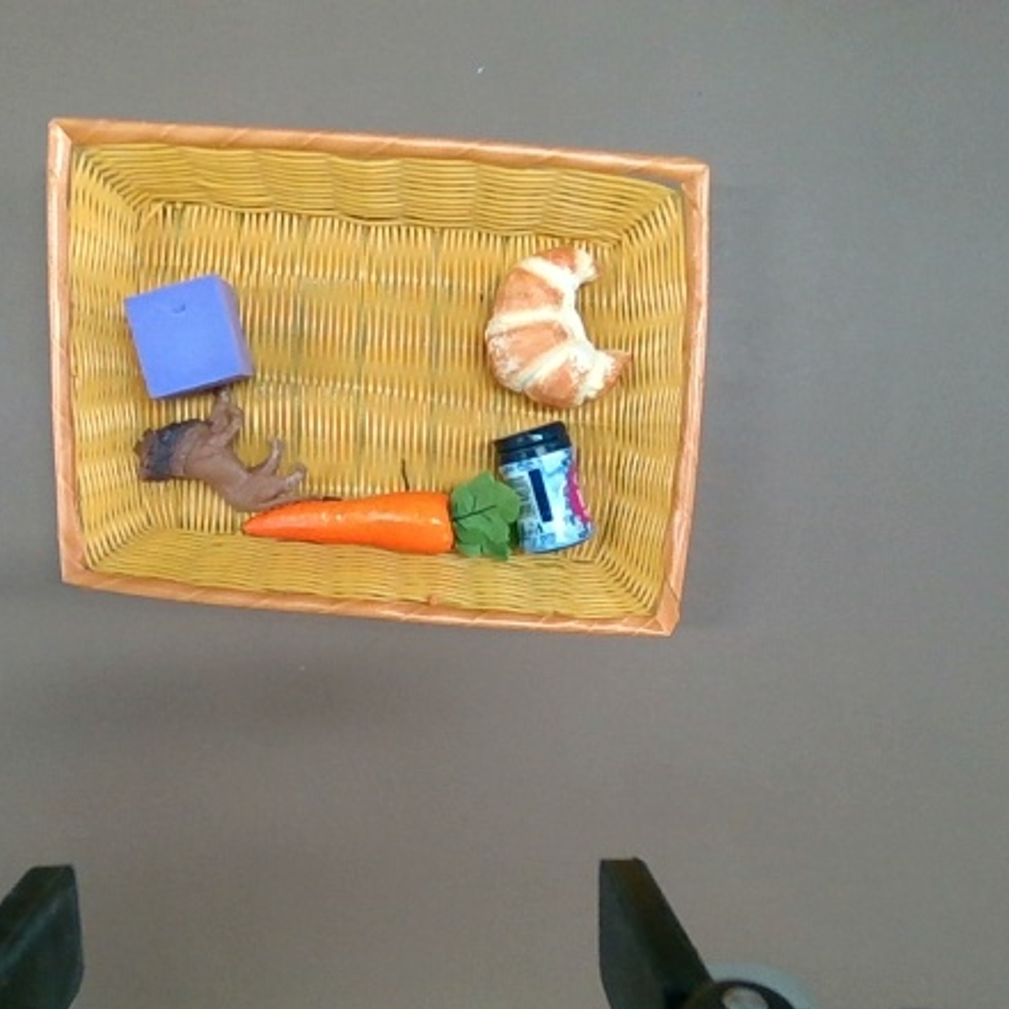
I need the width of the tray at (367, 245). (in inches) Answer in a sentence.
My estimate is 15.7 inches.
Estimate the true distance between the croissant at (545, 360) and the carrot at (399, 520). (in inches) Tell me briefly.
About 5.5 inches, straight-line.
